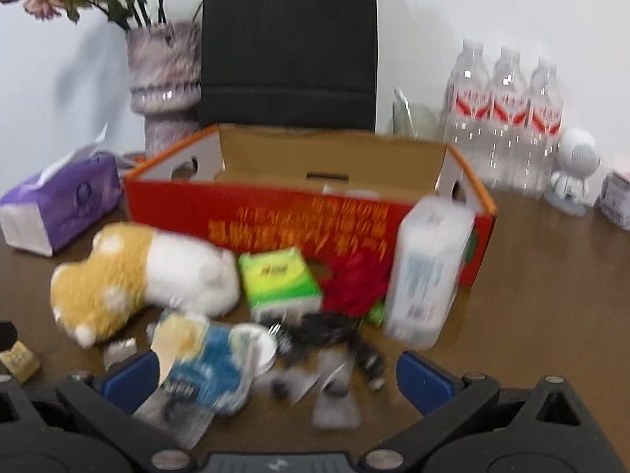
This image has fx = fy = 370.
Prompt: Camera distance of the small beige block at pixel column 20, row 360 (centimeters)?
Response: 20.0

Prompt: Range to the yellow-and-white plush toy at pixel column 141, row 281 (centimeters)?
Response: 24.0

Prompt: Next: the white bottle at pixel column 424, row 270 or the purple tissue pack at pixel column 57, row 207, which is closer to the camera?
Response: white bottle

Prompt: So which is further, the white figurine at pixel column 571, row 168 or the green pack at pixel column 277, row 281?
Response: white figurine

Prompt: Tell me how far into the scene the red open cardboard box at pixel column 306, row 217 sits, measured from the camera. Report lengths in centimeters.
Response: 28.6

